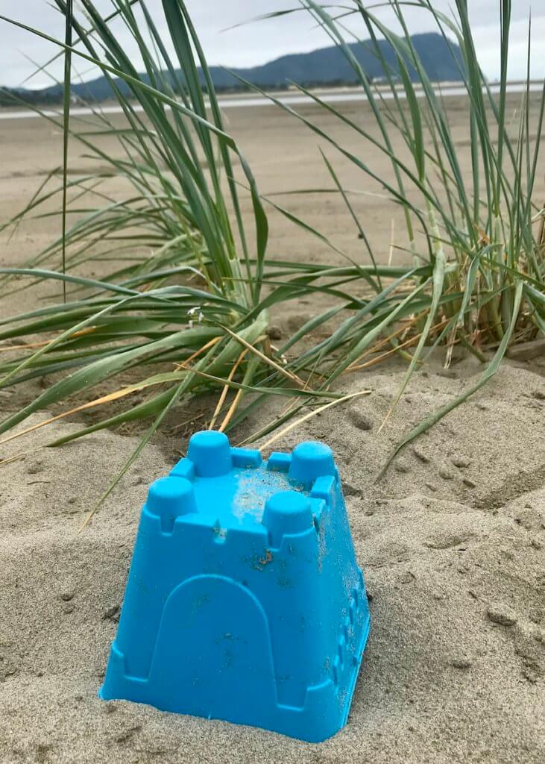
The blue plastic sand castle mold measures 14 centimetres across.
